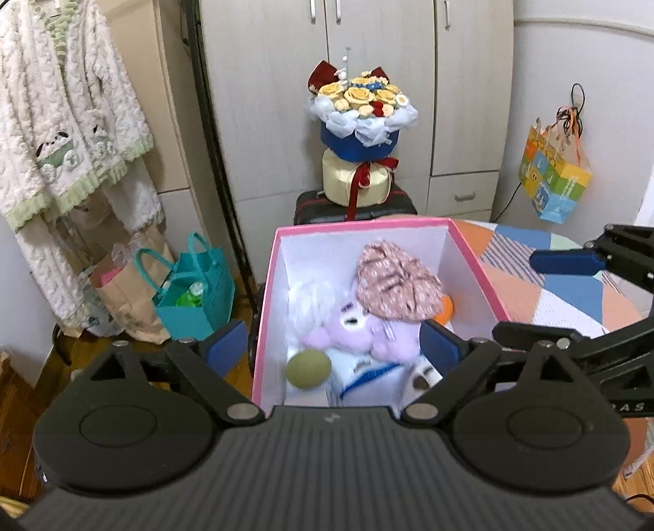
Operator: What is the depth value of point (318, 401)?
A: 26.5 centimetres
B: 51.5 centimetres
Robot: A
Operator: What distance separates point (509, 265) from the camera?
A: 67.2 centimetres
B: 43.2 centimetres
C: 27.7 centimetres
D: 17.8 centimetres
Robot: B
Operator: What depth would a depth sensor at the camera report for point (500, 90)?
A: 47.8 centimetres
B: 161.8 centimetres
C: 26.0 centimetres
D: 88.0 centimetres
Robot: D
